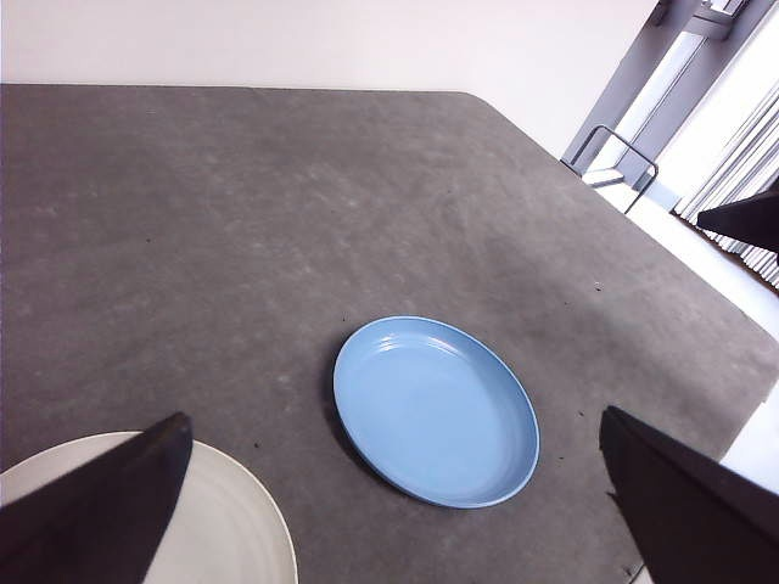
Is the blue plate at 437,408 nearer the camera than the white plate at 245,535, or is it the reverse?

The white plate.

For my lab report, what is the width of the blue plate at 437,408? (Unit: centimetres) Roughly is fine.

20 cm.

